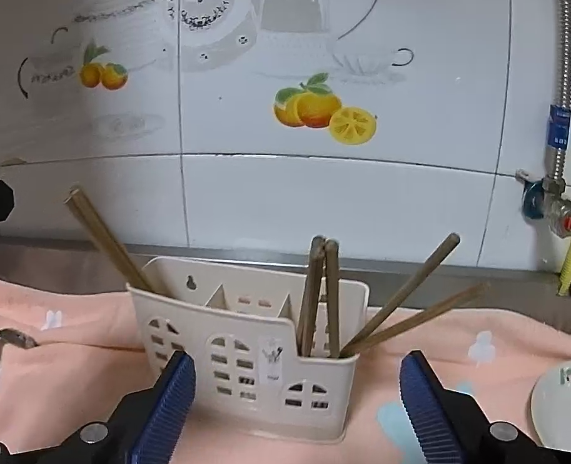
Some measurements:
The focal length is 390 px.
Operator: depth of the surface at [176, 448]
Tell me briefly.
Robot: Around 30.2cm.
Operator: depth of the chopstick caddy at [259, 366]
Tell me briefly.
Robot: Around 28.8cm.
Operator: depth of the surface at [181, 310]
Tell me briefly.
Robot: Around 28.4cm.
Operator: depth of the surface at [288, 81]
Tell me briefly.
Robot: Around 35.1cm.
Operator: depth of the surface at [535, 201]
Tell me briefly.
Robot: Around 34.5cm.
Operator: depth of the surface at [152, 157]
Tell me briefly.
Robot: Around 39.8cm.
